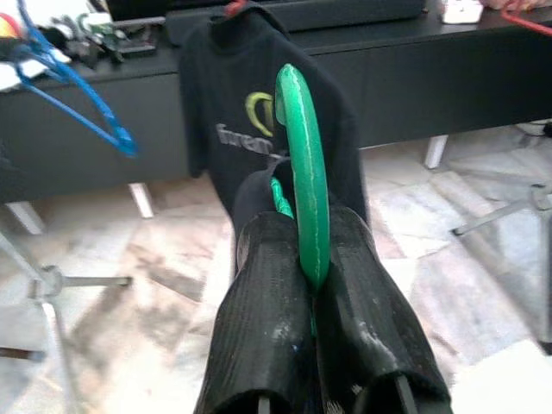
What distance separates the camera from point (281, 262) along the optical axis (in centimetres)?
6.6

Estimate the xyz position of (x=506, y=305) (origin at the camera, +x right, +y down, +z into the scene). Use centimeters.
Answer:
(61.9, 26.5, 93.3)

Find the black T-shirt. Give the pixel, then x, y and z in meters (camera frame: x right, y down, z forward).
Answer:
[260, 129], at (-0.024, -0.110, 0.494)

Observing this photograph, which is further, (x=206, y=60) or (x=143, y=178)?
(x=143, y=178)

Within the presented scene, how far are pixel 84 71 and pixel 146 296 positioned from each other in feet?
2.100

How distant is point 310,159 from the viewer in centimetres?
6.4

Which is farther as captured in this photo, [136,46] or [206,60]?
[136,46]

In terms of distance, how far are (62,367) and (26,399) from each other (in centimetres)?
23.8

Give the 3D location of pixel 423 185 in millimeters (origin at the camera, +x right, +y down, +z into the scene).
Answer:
(559, -83, 1325)

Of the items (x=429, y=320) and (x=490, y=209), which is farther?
(x=490, y=209)

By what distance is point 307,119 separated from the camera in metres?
0.066

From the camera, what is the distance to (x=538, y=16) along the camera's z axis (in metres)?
1.013

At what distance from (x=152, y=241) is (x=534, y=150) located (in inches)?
62.26

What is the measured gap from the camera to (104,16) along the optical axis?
1.050 meters

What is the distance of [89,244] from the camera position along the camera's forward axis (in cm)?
121.4

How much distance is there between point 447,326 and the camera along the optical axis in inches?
35.47

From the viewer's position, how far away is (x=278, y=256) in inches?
2.67

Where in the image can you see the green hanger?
(302, 172)

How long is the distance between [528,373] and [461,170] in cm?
80.3
